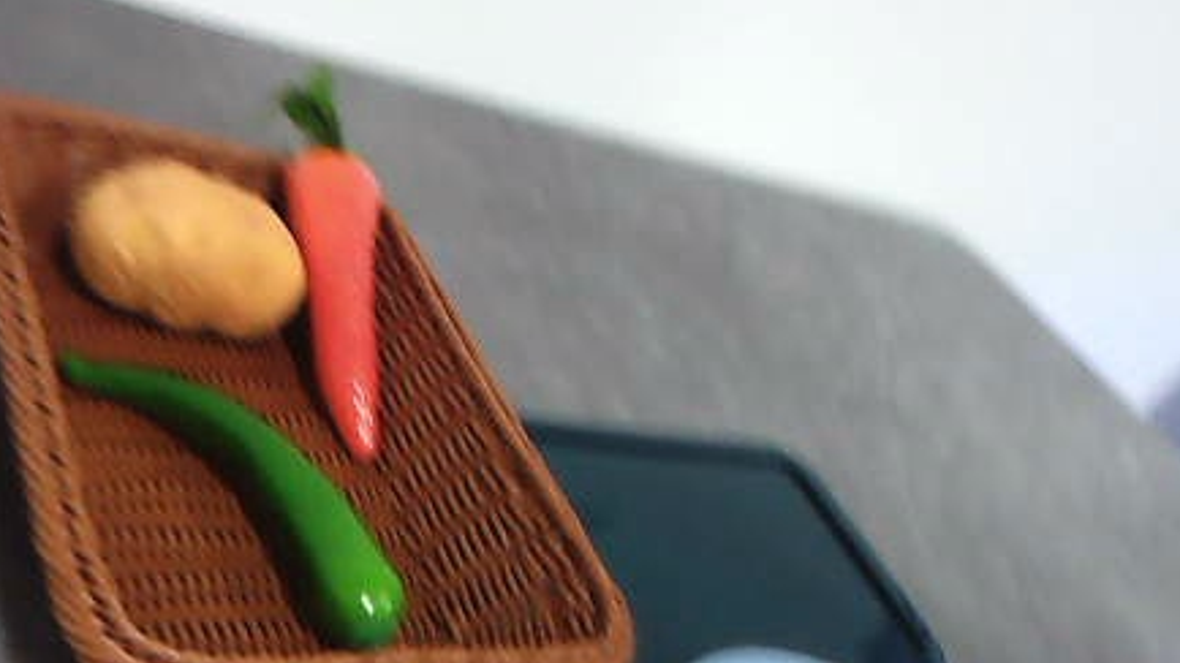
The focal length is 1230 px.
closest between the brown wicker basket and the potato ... the brown wicker basket
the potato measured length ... 4 inches
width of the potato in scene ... 2 inches
